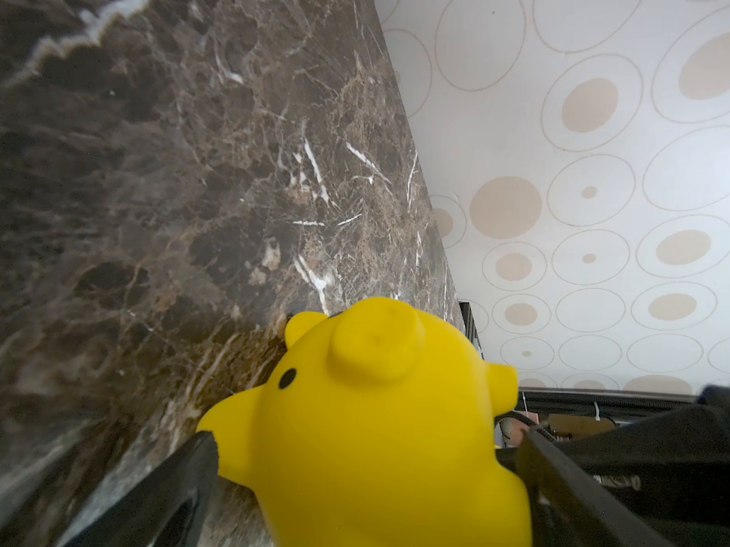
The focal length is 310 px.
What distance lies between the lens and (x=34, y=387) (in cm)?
8.0

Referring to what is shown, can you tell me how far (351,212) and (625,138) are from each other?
39.5 centimetres

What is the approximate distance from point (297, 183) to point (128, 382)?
0.124 metres

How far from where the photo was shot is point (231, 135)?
14.5 centimetres

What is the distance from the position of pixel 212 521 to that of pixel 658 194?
1.903 feet

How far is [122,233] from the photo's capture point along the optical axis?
0.101m

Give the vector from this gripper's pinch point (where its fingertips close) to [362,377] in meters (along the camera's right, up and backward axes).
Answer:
(-0.001, 0.022, 0.005)

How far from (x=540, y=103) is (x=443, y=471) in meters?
0.455

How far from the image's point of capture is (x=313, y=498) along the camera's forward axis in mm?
82

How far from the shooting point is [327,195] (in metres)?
0.211

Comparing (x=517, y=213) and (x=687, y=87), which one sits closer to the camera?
(x=687, y=87)

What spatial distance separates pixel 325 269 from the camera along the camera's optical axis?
0.200 meters

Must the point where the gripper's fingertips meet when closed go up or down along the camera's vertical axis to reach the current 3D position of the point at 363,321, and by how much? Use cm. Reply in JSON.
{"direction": "up", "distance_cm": 3.5}

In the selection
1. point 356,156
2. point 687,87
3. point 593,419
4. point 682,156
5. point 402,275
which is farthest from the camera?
point 593,419

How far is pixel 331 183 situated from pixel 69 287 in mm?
157

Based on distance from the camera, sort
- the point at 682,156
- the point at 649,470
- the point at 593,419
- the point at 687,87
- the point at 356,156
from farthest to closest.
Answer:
the point at 593,419 → the point at 682,156 → the point at 687,87 → the point at 356,156 → the point at 649,470

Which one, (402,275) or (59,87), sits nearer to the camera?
(59,87)

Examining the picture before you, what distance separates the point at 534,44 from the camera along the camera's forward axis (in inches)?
14.27

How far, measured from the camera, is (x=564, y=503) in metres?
0.073

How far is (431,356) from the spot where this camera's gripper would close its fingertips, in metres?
0.033

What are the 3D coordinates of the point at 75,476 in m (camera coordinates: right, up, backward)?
(-0.081, -0.053, -0.085)

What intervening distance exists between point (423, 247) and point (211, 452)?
1.096 feet

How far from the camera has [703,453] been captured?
0.098 meters

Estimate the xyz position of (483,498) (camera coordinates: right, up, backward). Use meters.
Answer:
(0.031, -0.055, -0.081)

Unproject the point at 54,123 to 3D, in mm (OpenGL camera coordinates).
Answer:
(-90, 41, -89)

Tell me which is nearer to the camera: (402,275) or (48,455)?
(48,455)

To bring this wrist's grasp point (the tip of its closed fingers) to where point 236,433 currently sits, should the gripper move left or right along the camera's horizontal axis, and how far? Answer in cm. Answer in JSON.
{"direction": "left", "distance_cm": 4.4}
